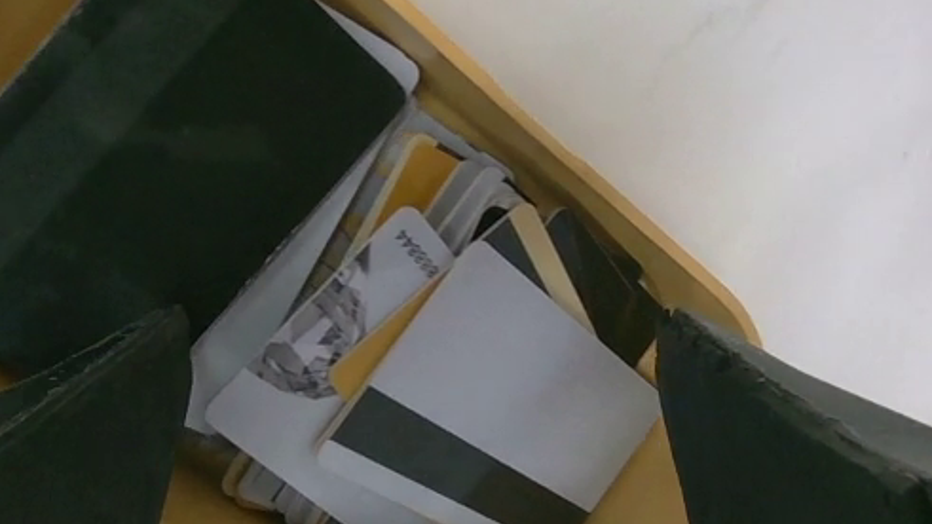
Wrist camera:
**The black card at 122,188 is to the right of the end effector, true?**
No

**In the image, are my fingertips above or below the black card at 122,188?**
Below

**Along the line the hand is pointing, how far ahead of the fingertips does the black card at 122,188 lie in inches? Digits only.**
0.6

